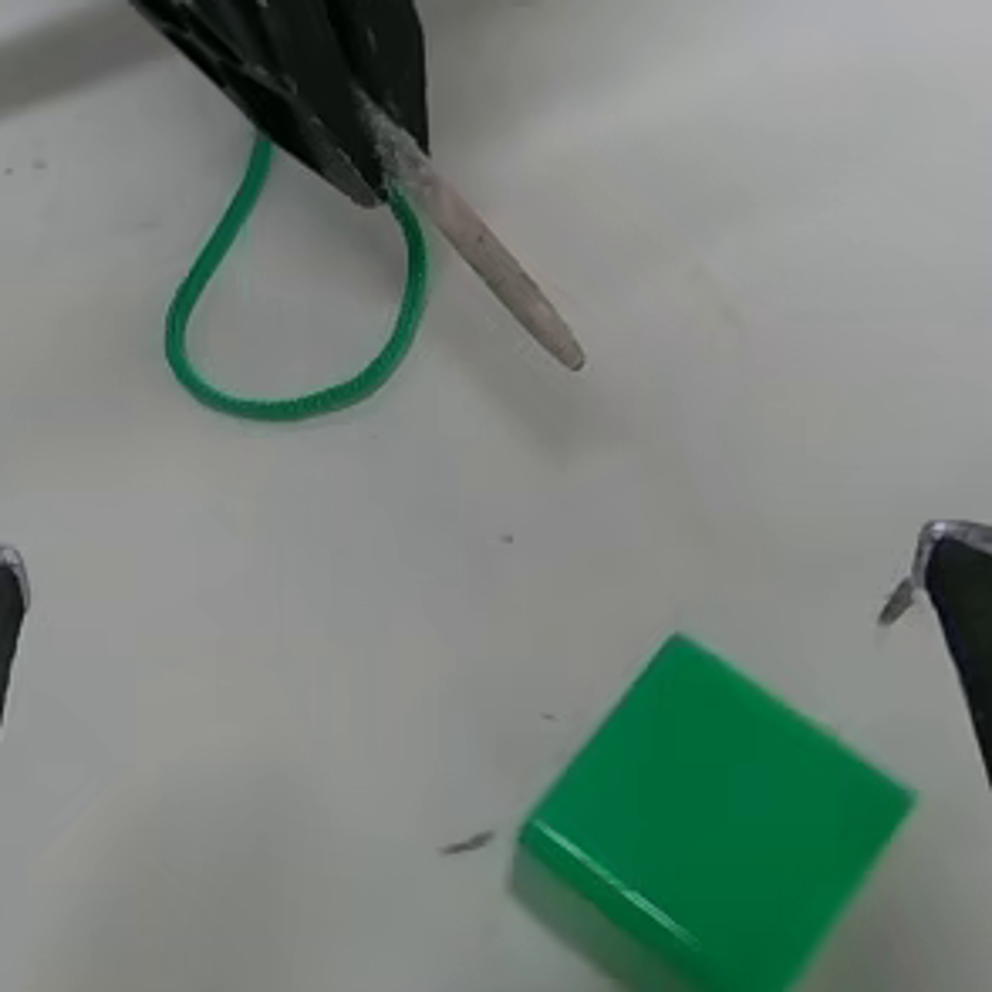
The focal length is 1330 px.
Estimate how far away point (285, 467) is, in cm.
16.8
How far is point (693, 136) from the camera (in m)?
0.188
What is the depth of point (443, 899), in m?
0.137
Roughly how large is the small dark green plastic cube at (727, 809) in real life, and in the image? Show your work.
Real size ≈ 3.2 cm
Opposite edges: (609, 974), (796, 714)
Size in pixels = √((796 − 609)² + (974 − 714)²) = 320 px
